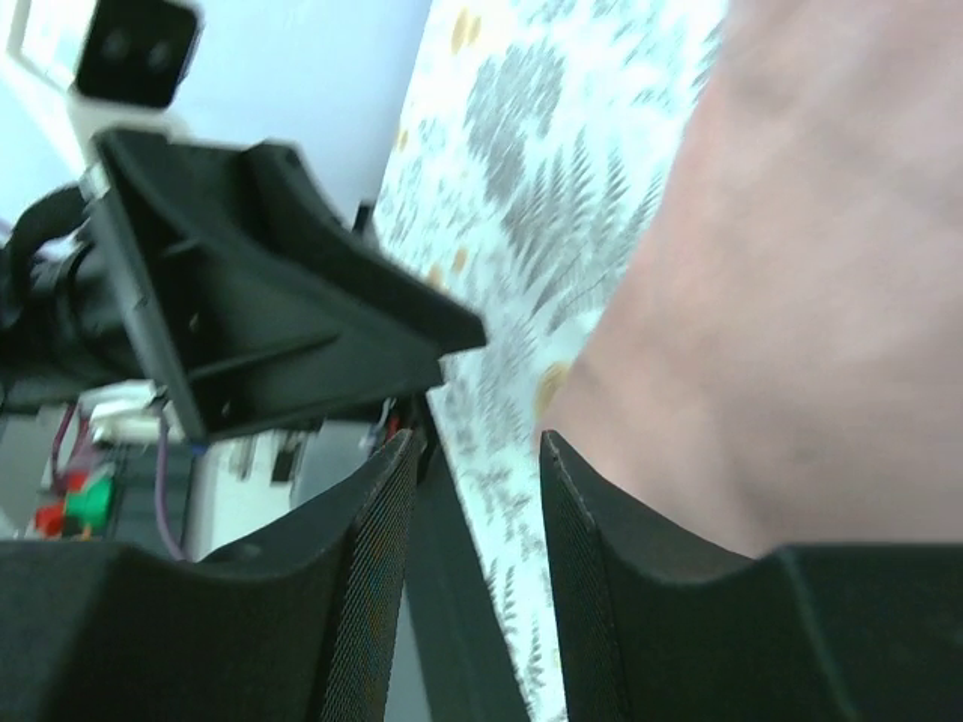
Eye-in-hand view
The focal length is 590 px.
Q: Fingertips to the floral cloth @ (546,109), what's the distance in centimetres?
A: Approximately 25.2 centimeters.
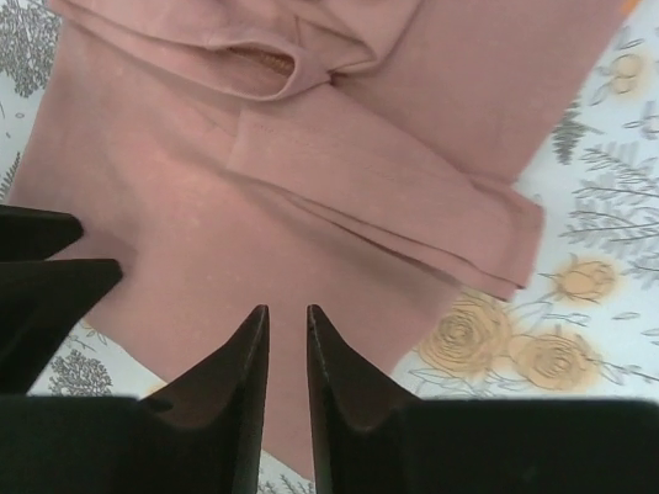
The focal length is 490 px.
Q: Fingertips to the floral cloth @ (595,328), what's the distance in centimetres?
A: Approximately 14.2 centimeters.
